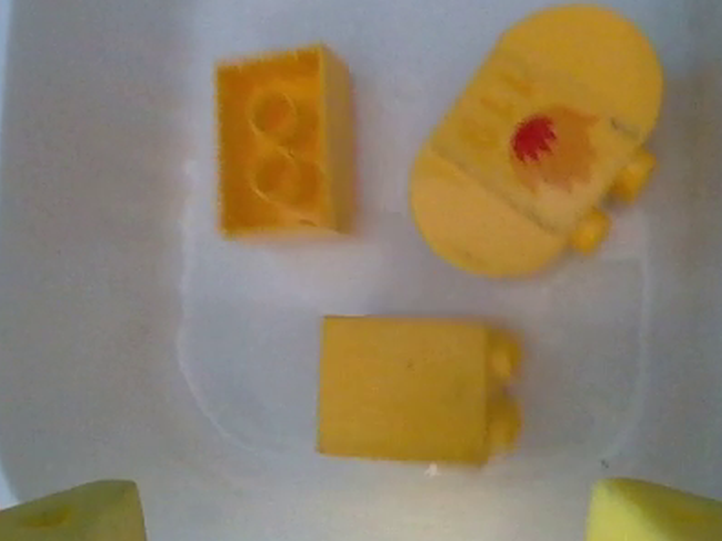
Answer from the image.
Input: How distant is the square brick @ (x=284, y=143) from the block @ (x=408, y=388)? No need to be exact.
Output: 68 millimeters
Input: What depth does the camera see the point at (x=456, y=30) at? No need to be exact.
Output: 189 millimeters
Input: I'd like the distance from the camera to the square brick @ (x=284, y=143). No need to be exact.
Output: 179 millimeters
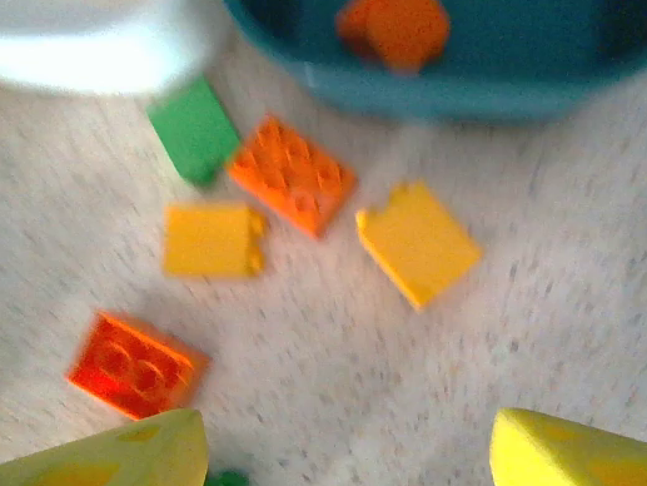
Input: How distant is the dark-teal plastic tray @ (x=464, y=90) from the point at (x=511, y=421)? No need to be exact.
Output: 108 millimeters
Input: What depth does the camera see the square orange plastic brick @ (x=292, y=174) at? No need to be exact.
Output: 206 millimeters
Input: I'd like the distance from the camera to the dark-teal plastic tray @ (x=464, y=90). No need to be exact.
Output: 155 millimeters
